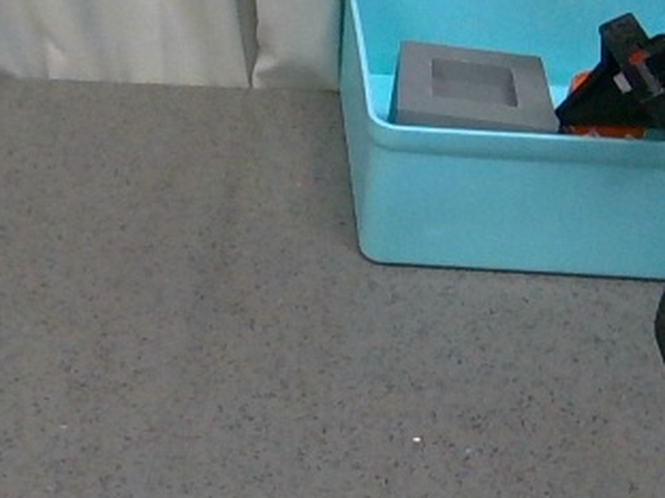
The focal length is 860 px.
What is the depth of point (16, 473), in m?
0.38
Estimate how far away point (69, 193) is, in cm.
55.7
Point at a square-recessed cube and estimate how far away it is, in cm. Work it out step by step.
Pixel: (452, 86)
Opposite edges: (395, 82), (547, 93)
Apparent size = √((547 − 395)² + (93 − 82)²) = 152 px
Actual size ≈ 9.1 cm
Depth = focal length × actual size / apparent size = 860 × 9.1 / 152 = 51.5 cm
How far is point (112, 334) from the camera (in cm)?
45.5
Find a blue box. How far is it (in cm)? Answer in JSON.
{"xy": [447, 197], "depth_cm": 46.8}
